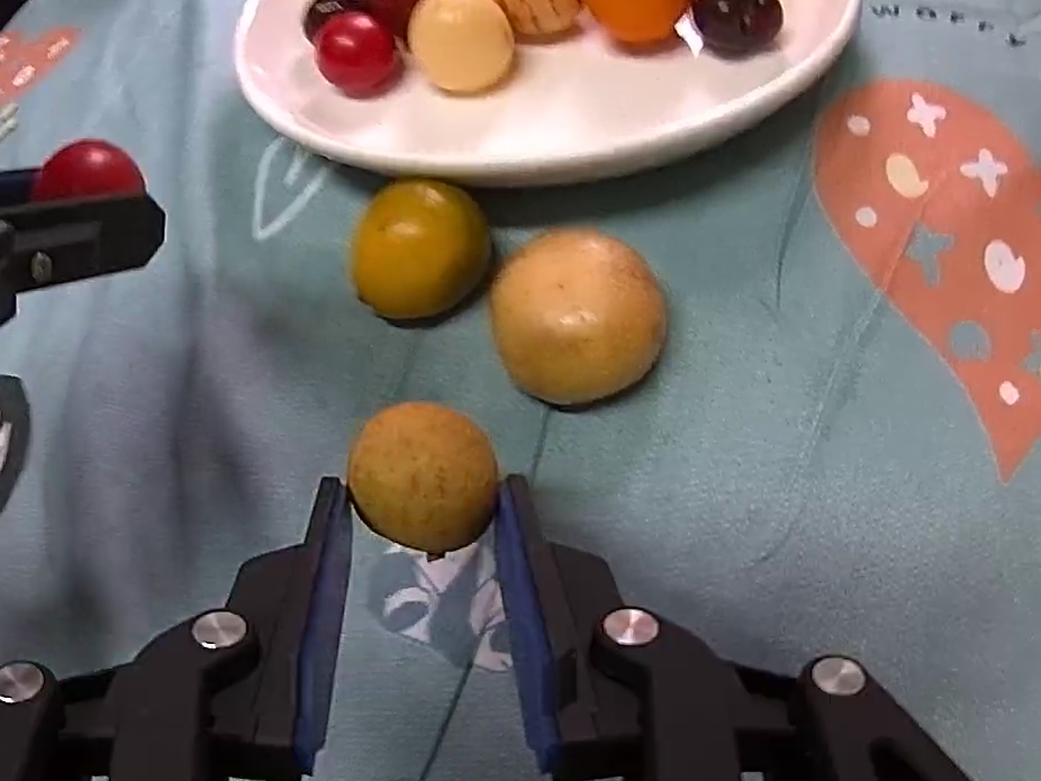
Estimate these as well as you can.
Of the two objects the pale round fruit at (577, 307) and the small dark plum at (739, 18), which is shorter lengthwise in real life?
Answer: the small dark plum
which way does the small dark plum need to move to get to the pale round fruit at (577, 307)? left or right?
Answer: left
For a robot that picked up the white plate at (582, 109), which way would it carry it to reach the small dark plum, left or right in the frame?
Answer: right
